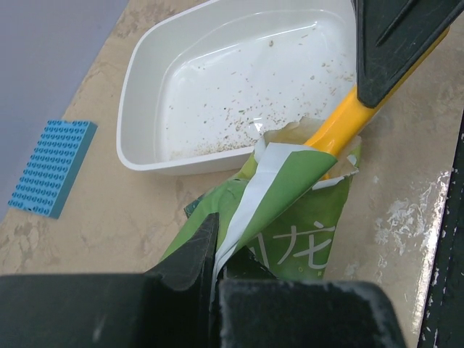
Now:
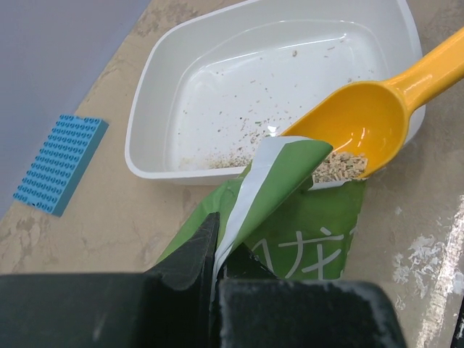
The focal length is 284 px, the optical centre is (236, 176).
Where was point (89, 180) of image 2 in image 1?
[83, 180]
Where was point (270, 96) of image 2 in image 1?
[250, 86]
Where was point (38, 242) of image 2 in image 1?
[37, 245]
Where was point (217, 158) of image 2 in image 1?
[206, 148]
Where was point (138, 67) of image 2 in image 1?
[121, 68]
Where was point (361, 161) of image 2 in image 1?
moved
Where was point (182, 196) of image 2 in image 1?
[175, 187]
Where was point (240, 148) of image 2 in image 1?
[226, 137]
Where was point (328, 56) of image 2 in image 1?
[302, 43]
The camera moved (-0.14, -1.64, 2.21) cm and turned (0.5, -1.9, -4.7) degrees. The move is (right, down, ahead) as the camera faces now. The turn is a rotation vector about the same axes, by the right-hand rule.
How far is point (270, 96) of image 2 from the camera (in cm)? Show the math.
Match in image 1: (250, 86)
Lens distortion: small
With the camera's turn undone = (250, 86) rotated by (-0.5, 1.9, 4.7) degrees = (267, 90)
Shift in y = 90 - 96 = -6 px, too small to triangulate
Depth by eye ≈ 42.5 cm
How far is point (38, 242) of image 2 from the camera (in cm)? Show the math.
Match in image 1: (37, 245)
Lens distortion: small
With the camera's turn undone = (37, 245) rotated by (-0.5, 1.9, 4.7) degrees = (45, 230)
Shift in y = 230 - 242 = -12 px
Pixels from centre = 230 - 176 = 54 px
Depth = (focal length · move down - pixels from centre · move ahead) / shift = (284 · (-1.64) - 54 · 2.21) / (-12) = (-465.76 - 119.34) / (-12) = -585.1 / (-12) = 48.8 cm
